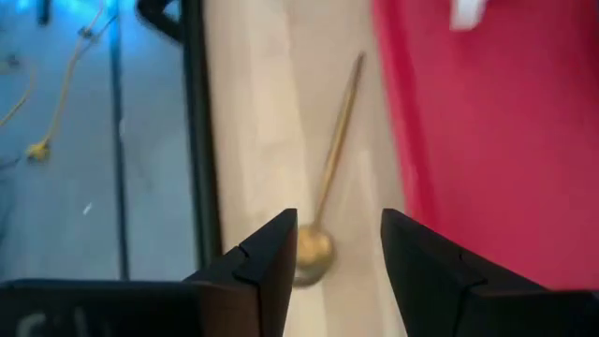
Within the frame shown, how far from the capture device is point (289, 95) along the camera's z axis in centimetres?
29.5

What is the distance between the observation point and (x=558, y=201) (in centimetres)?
20.6

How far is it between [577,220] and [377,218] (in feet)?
0.433

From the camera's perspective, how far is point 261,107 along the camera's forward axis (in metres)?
0.306

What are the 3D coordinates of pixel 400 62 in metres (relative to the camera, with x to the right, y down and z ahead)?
(0.081, -0.091, 0.251)

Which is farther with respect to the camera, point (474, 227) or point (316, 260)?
point (316, 260)

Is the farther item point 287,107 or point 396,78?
point 287,107

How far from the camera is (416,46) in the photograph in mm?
253

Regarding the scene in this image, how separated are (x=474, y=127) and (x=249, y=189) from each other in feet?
0.670

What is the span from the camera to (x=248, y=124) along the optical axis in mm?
309

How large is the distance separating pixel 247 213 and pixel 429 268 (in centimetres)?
24.5

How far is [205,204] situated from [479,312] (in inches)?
11.14

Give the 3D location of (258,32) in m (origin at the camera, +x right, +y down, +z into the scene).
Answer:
(-0.046, -0.146, 0.316)

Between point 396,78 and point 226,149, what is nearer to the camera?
point 396,78

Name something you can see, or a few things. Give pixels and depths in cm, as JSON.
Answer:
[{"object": "gold spoon", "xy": [329, 178], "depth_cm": 27.1}]

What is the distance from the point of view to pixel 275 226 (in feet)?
0.291

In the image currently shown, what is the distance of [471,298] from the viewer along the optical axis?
0.055 meters

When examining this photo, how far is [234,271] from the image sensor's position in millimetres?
62
